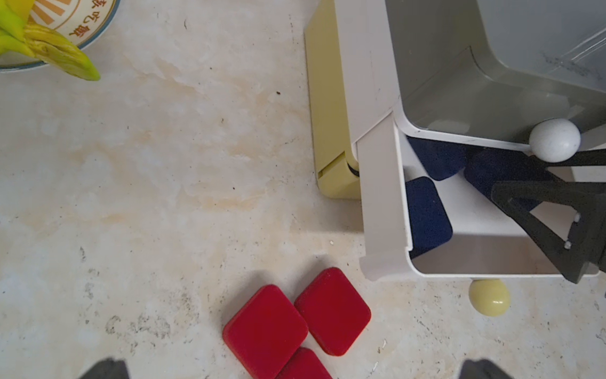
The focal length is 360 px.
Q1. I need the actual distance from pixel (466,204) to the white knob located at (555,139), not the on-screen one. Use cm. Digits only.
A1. 9.0

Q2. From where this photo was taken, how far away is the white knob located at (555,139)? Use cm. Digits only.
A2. 24.7

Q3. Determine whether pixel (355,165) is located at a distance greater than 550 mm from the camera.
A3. no

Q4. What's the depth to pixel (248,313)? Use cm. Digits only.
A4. 29.5

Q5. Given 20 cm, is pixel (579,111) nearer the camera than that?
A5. no

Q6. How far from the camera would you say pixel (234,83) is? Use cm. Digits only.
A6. 36.4

